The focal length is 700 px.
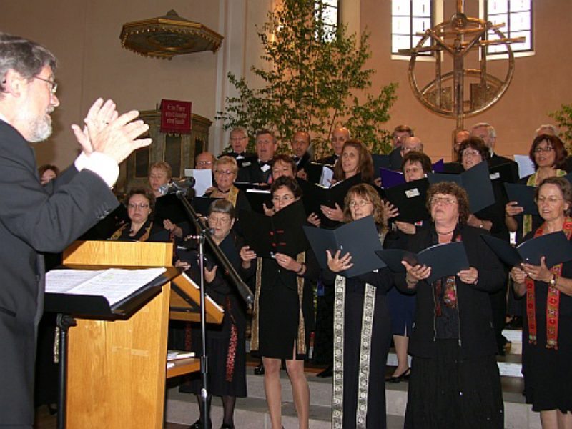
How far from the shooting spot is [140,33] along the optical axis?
9805 mm

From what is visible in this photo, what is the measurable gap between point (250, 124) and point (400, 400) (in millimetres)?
6300

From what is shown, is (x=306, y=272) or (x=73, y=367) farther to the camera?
(x=306, y=272)

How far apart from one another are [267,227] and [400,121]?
35.8 feet

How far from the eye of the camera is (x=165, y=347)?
247 cm

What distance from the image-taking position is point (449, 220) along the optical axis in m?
4.12

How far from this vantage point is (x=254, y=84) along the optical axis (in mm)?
11055

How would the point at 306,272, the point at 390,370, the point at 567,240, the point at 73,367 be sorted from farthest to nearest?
1. the point at 390,370
2. the point at 306,272
3. the point at 567,240
4. the point at 73,367

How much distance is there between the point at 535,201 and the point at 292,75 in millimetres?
6503

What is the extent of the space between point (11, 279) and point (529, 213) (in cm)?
398

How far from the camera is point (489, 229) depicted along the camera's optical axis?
5.07 m

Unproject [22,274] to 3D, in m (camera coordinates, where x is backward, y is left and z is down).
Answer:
(-1.92, 0.72, 0.16)

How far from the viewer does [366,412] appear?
409cm

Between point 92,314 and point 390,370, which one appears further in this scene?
point 390,370

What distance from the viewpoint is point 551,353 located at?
3.96m

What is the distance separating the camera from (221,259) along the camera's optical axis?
282 centimetres

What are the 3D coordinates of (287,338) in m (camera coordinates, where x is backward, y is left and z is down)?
(-4.49, -0.01, 0.79)

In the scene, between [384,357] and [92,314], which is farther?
[384,357]

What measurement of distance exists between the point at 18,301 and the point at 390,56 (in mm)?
13945

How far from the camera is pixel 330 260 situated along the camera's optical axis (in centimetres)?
407

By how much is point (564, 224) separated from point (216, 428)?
9.17 ft

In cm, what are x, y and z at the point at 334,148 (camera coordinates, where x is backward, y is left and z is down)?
(-722, -50, -68)

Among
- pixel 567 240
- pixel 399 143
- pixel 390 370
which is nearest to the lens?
pixel 567 240
